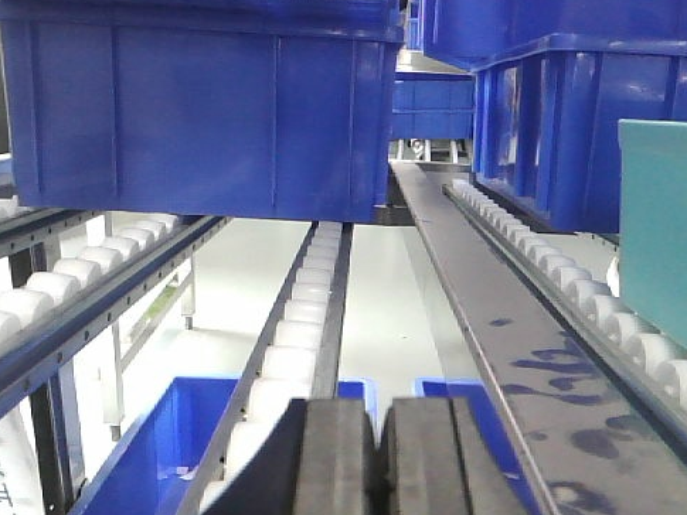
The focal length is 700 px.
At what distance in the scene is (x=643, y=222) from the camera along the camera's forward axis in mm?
375

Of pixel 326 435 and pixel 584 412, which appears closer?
pixel 326 435

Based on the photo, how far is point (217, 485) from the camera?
0.243 m

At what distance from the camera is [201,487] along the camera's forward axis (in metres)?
0.242

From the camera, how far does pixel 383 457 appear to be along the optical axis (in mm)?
95

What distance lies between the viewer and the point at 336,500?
84 millimetres

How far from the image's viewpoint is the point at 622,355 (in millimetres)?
352

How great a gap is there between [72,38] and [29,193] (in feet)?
0.457

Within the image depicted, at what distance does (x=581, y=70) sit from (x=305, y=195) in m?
0.257

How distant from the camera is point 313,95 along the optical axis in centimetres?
59.8

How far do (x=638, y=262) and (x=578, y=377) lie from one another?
0.131 meters

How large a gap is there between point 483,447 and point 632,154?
1.111ft

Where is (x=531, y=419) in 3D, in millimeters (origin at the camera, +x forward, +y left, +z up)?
(246, -66, -57)

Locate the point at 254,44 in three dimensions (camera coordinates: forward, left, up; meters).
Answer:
(0.586, 0.075, 0.179)

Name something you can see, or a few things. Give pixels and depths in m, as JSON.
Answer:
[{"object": "flat steel divider", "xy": [551, 361], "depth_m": 0.300}]

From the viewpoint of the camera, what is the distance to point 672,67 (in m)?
0.567

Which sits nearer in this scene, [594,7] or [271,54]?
[271,54]

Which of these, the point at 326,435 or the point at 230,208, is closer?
the point at 326,435
